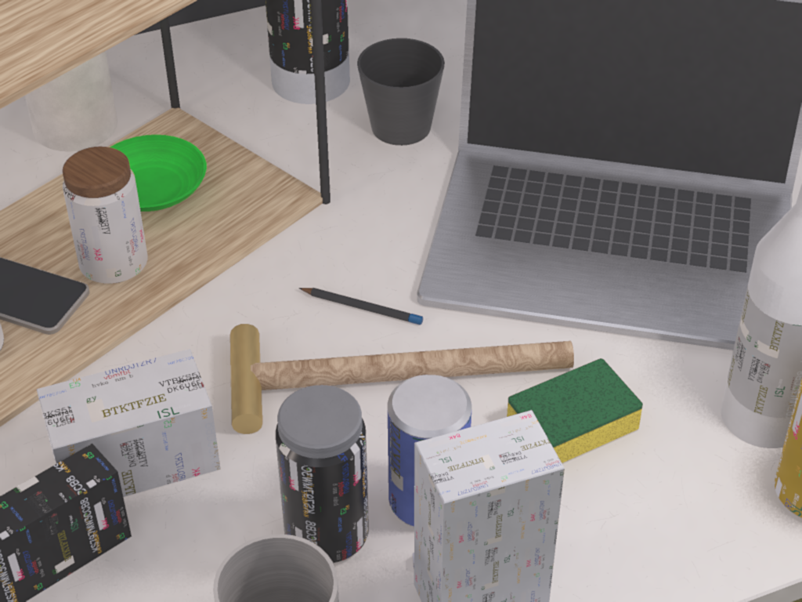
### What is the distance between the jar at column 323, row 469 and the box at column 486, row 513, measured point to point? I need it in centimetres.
13 centimetres

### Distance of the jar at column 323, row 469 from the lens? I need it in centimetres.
110 centimetres

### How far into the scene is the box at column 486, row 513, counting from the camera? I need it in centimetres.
104 centimetres

